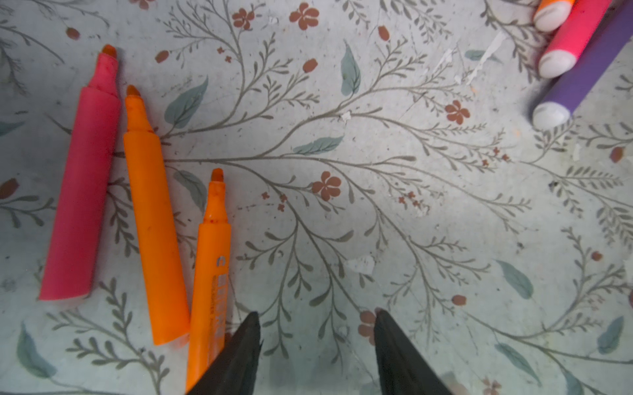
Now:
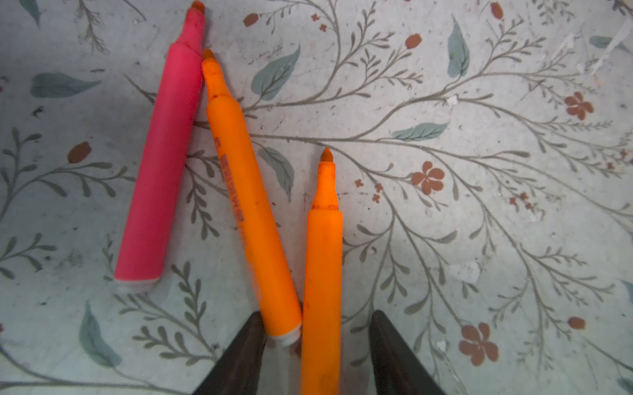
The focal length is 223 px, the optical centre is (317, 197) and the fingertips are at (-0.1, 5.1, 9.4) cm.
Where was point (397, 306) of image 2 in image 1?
[303, 299]
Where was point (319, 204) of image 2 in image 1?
[208, 219]
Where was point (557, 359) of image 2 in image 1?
[443, 332]
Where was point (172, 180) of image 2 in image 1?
[92, 207]
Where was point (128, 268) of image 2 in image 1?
[53, 289]
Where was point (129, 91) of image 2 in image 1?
[52, 129]
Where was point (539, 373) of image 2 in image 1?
[428, 345]
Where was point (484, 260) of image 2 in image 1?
[377, 253]
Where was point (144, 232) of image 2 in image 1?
[65, 256]
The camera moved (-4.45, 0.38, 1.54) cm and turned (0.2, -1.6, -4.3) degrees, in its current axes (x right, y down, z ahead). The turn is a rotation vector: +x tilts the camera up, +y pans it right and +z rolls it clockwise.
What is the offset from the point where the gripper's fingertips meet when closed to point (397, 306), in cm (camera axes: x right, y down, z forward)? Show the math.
Same point in image 1: (303, 299)
Lens distortion: small
Without the rotation = (303, 299) rotated by (-0.2, 1.6, 4.3) degrees = (302, 299)
Shift in x = 302 − 397 = -95 px
Pixels from centre = 302 − 317 = -15 px
Depth = (focal length × move right − pixels from centre × move ahead) / shift = (223 × (-4.45) − (-15) × 1.54) / (-95) = (-992.35 − (-23.1)) / (-95) = -969.25 / (-95) = 10.2 cm
Right of the camera ≈ 3.7 cm
Down from the camera ≈ 4.7 cm
Offset = (right, down, depth) − fingertips = (3.7, 4.7, 10.2) − (-0.1, 5.1, 9.4) = (3.8, -0.4, 0.8) cm
Between the fingers? maybe
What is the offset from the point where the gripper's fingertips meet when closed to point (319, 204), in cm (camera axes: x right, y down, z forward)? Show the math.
Same point in image 1: (208, 219)
Lens distortion: small
Without the rotation = (208, 219) rotated by (-0.2, 1.6, 4.3) degrees = (214, 212)
Shift in x = 214 − 319 = -105 px
Pixels from centre = 214 − 317 = -103 px
Depth = (focal length × move right − pixels from centre × move ahead) / shift = (223 × (-4.45) − (-103) × 1.54) / (-105) = (-992.35 − (-158.62)) / (-105) = -833.73 / (-105) = 7.9 cm
Right of the camera = (x − centre x) × depth / focal length = (319 − 317) × 7.9 / 223 = 0.1 cm
Down from the camera = (y − centre y) × depth / focal length = (204 − 197) × 7.9 / 223 = 0.2 cm
Offset = (right, down, depth) − fingertips = (0.1, 0.2, 7.9) − (-0.1, 5.1, 9.4) = (0.2, -4.9, -1.5) cm
Between the fingers? no
